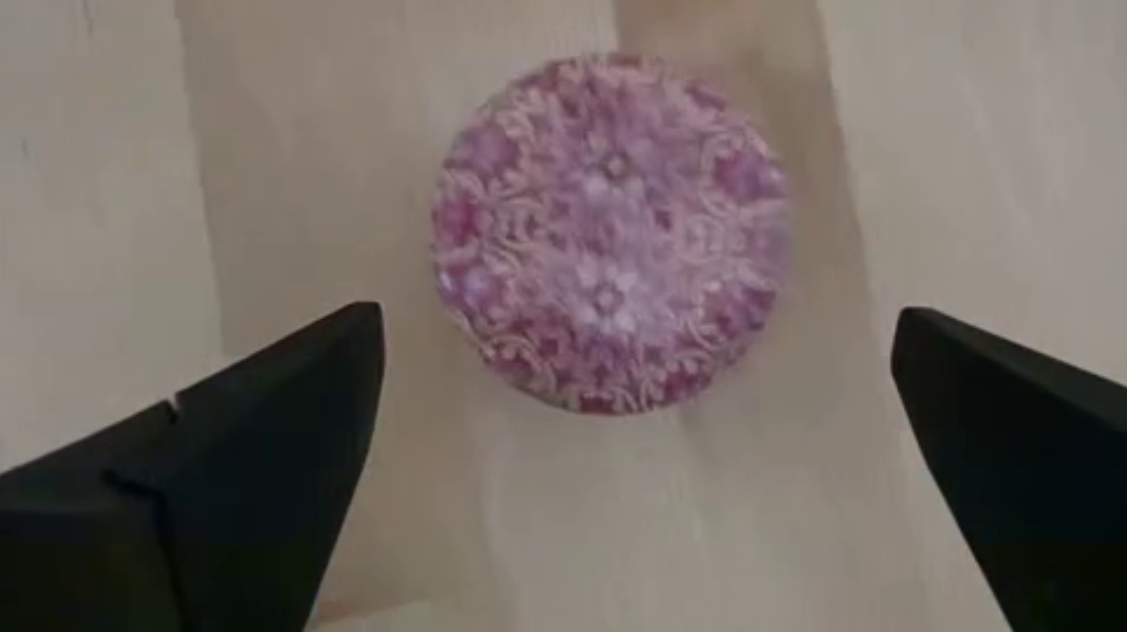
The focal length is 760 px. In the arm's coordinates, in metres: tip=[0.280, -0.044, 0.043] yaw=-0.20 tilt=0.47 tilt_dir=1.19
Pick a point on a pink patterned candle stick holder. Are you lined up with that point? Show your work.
Pink patterned candle stick holder: pixel (610, 235)
Going straight down, the gripper lands at: (627, 335)
Offset right in the image ≈ -0.002 m
Offset up in the image ≈ 0.017 m
Image right, in the arm's axes = (cos(yaw), sin(yaw)) = (cos(-0.20), sin(-0.20)) = (0.980, -0.199)
Image up, in the arm's axes = (-sin(yaw), cos(yaw)) = (0.199, 0.980)
Move = offset right × image right + offset up × image up = -0.002 × (0.980, -0.199) + 0.017 × (0.199, 0.980) = (0.001, 0.017) m
Target = tip + move = (0.280, -0.044) + (0.001, 0.017) = (0.281, -0.027) m
Distance to move = √(0.001² + 0.017²) = 0.017 m
Lined up (within 0.02 m)? 0.017 < 0.02, so yes
